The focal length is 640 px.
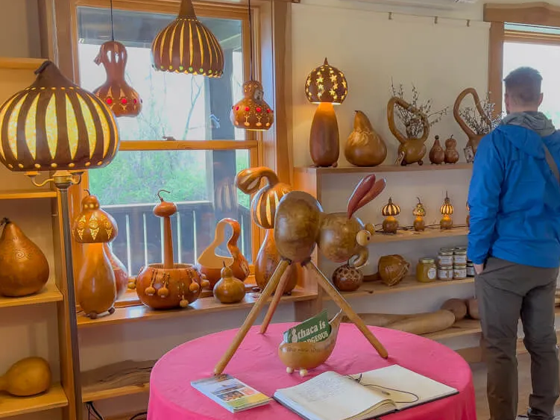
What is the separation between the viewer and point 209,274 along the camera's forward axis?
2.95 m

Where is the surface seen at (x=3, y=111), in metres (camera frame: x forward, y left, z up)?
(2.01, 0.82, 0.29)

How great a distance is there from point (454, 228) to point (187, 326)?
150 centimetres

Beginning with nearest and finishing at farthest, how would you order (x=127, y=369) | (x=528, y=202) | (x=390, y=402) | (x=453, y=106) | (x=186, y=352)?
(x=390, y=402) → (x=186, y=352) → (x=528, y=202) → (x=127, y=369) → (x=453, y=106)

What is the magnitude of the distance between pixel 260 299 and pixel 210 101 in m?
1.66

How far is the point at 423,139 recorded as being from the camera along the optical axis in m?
3.24

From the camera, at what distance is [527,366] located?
3.57 metres

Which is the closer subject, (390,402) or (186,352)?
(390,402)

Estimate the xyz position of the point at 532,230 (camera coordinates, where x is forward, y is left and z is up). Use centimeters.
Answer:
(229, -93, -7)

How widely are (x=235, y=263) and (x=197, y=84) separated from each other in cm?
89

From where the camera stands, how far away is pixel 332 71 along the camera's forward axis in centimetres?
302

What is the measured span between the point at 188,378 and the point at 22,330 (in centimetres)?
141

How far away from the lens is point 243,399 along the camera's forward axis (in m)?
1.46

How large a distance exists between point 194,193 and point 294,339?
167cm

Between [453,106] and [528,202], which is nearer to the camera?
[528,202]

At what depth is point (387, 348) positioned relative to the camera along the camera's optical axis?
6.01ft

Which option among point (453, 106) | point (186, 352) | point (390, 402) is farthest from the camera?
point (453, 106)

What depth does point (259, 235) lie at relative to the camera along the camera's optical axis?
129 inches

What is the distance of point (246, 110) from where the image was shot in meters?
2.83

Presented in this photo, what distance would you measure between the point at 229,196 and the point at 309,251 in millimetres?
1643

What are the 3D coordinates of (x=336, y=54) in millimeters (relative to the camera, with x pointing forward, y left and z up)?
(3271, -291, 790)

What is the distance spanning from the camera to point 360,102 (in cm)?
334

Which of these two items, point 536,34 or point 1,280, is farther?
point 536,34
